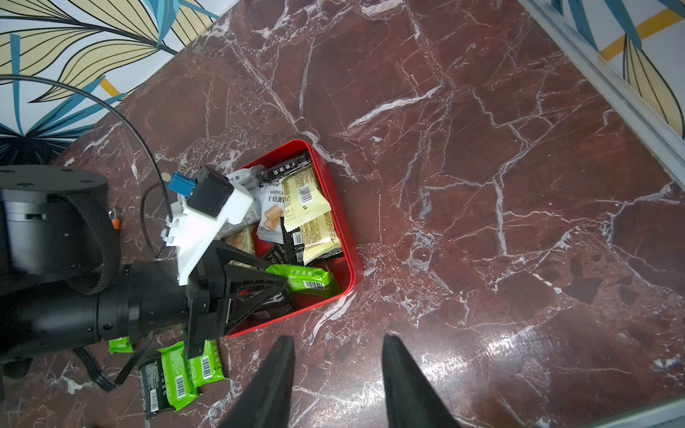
Operator: What distance lies between the green packet at (182, 391) and the tips of the gripper? (Unit: cm)
Robot: approx. 38.7 centimetres
Operator: Report fingertip-to-white packet at (269, 232) range. (Unit: cm)
Robot: approx. 24.5 centimetres
